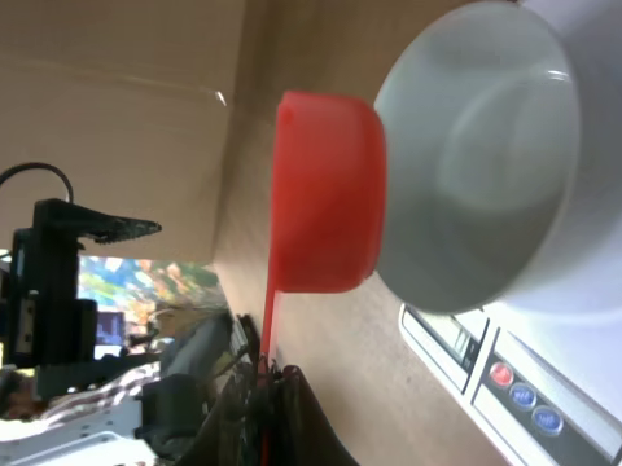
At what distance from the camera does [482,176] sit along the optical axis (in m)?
0.211

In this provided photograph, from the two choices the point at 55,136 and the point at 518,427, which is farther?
the point at 55,136

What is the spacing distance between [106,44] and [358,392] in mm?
805

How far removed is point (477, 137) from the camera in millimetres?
215

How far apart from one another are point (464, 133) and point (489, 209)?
43mm

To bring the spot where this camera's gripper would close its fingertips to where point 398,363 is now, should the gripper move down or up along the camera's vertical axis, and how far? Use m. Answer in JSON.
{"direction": "down", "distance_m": 0.067}

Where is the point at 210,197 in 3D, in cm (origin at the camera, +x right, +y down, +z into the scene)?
(-24.2, -8.5, 99.3)

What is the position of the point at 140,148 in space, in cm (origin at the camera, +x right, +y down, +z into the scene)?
(-37.6, -18.7, 89.6)

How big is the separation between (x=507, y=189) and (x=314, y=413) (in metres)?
0.163

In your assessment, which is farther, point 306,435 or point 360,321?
point 360,321

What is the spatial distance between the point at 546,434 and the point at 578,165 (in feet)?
0.456

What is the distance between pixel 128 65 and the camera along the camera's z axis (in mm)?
828

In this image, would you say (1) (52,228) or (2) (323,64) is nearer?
(1) (52,228)

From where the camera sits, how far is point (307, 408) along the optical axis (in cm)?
7.1

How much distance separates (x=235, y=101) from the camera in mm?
897

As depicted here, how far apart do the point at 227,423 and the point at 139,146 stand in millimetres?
932

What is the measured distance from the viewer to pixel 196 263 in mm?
1041

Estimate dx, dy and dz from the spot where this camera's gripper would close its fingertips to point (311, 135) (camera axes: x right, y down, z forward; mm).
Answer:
(8, -58, 6)

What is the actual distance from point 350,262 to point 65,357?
290 millimetres

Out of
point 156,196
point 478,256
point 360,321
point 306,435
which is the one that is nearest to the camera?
point 306,435

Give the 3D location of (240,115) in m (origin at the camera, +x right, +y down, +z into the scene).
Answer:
(-0.144, -0.237, 0.840)

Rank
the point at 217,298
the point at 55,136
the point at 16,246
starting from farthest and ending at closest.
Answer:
the point at 217,298 > the point at 55,136 > the point at 16,246

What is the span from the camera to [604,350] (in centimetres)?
17.6

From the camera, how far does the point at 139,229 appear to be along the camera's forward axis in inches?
12.18

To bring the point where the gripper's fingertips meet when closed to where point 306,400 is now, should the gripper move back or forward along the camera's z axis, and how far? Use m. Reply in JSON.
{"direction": "back", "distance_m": 0.020}

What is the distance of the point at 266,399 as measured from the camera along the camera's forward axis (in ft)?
0.253

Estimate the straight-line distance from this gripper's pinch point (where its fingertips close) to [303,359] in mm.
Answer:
417
